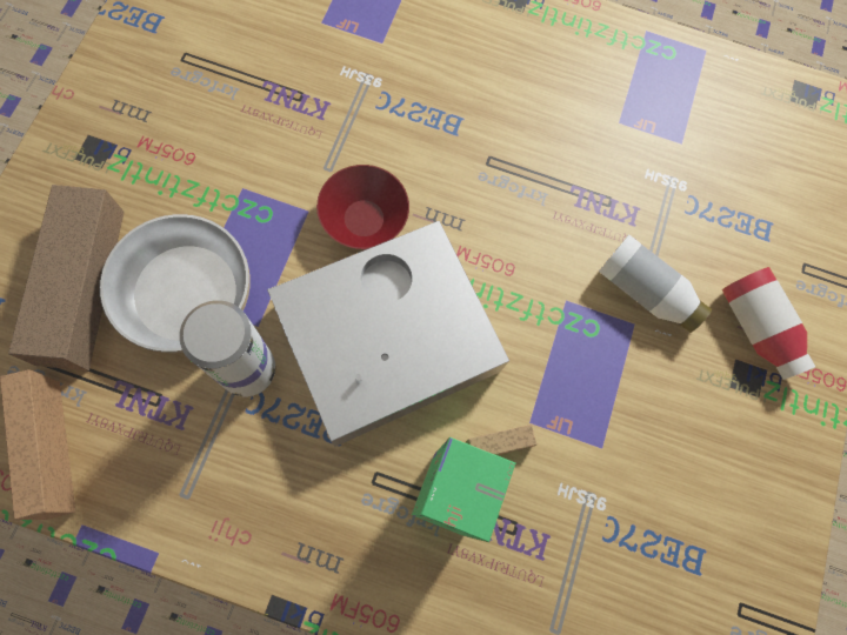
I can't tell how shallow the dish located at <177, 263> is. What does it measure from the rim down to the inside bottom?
3 centimeters.
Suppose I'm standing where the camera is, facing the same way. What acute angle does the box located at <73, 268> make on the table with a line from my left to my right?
86 degrees.
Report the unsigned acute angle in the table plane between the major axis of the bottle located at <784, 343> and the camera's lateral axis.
67 degrees.
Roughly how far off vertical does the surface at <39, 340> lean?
90 degrees.
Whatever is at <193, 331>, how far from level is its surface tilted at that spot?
0 degrees.
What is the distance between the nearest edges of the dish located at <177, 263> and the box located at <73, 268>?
1 centimeter.
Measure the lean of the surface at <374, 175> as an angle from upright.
40 degrees.
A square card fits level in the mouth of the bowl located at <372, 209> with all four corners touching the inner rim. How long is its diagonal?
9 centimeters.
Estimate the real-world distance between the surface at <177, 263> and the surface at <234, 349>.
20 centimeters.
